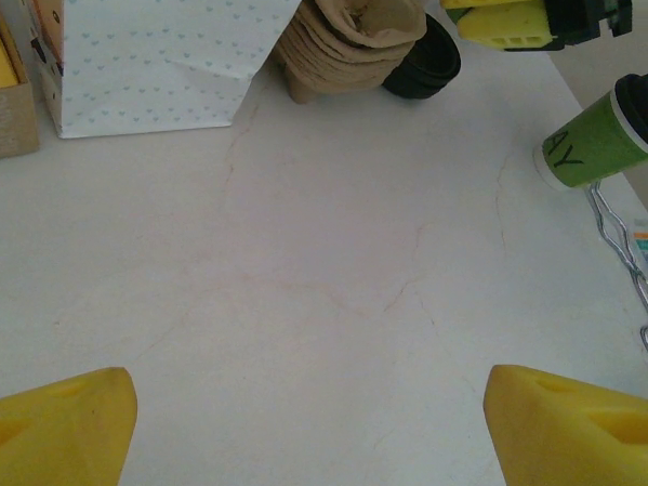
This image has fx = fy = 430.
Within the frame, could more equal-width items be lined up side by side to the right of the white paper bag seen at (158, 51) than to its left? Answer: yes
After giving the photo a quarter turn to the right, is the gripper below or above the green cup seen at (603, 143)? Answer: above
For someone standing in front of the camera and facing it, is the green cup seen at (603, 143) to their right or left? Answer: left
